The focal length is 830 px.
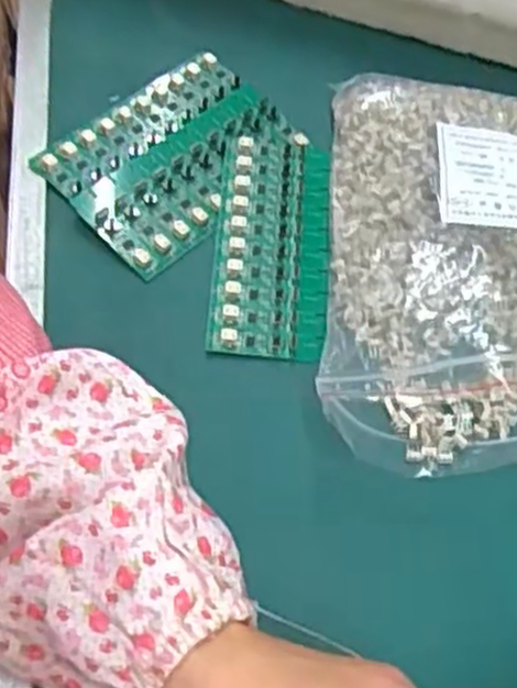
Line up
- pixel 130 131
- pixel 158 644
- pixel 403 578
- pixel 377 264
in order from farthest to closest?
pixel 130 131 > pixel 377 264 > pixel 403 578 > pixel 158 644

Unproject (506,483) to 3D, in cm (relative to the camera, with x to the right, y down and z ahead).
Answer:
(11.8, 6.6, 38.9)

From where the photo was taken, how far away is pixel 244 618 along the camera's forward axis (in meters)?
0.309

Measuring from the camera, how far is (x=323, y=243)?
458mm

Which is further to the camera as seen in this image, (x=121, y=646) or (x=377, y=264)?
(x=377, y=264)

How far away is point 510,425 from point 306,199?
170 millimetres

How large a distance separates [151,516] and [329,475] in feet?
0.411

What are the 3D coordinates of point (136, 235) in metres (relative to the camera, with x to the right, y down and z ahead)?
(-0.066, -0.059, 0.454)

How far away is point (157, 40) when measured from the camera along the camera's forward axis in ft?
1.802

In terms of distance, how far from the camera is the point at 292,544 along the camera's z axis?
1.337ft

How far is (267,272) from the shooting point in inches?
17.60

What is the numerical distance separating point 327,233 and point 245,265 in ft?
0.166

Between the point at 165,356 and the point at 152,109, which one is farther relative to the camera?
the point at 152,109

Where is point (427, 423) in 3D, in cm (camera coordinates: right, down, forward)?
(8.4, 4.0, 40.9)

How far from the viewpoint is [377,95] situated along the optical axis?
0.487 meters

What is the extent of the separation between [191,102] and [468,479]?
27.8 cm

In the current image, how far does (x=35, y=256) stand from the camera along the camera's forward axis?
445mm

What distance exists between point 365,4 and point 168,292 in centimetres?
25.0

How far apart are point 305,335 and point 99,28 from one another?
0.269 m

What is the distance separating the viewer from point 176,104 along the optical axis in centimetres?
50.6

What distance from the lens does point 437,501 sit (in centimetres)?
39.4

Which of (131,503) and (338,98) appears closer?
(131,503)

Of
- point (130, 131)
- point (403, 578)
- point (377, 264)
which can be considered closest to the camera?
point (403, 578)
